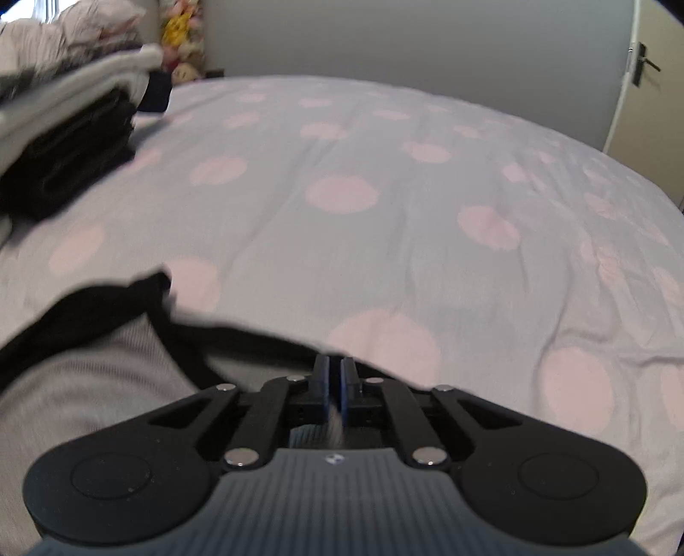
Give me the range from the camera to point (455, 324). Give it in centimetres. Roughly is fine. Point (455, 324) is at a depth of 20 centimetres.
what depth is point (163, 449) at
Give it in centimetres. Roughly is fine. The camera is separated from point (163, 449) by 5 centimetres.
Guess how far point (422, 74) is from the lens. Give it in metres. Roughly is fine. From the viewpoint of this photo, point (422, 74) is 1.32 metres away.
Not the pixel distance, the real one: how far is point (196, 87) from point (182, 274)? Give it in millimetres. Point (182, 274) lies at a distance from point (196, 87) of about 836 millimetres.
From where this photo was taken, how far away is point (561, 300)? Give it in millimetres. From the lens, point (561, 300) is about 223 millimetres away.
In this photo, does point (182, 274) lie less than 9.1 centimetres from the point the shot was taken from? No.
